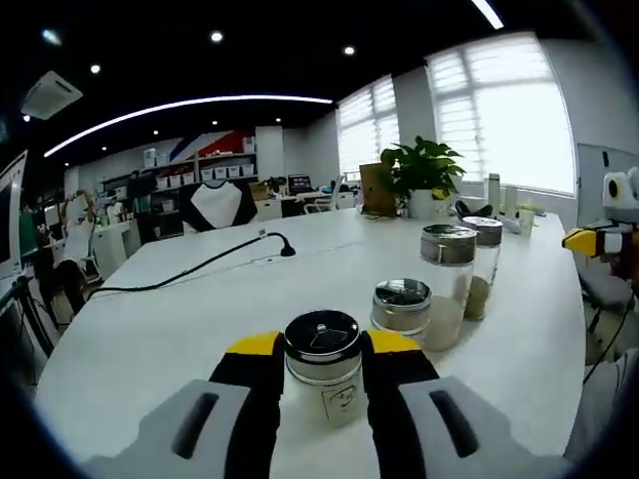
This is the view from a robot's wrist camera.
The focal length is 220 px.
Hey, which is nearer the camera, the point at (341, 288) or the point at (394, 353)? -> point at (394, 353)
Looking at this photo, what's the depth of the point at (446, 347) (meters)? Just the number. -> 0.17
The point at (401, 169) vs the point at (421, 93), which is nearer the lens? -> point at (401, 169)
Tell me whether the point at (293, 144) is closer to the camera than the point at (453, 351). Write 1 for yes and 0 for no. -> 0
